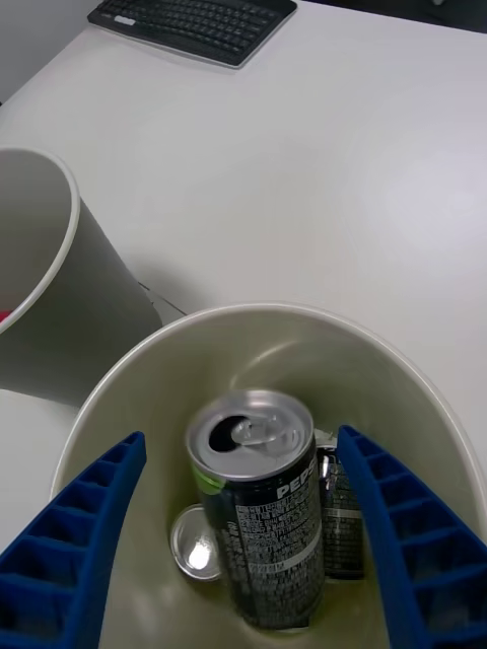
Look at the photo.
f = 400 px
the point at <172, 569> depth estimate - 0.27 m
the point at <459, 489> depth estimate - 0.18 m
the point at <42, 236> depth estimate - 0.43 m
the point at <412, 119> depth estimate - 0.55 m
the point at <348, 368> depth estimate - 0.24 m
the point at <141, 266> depth estimate - 0.55 m
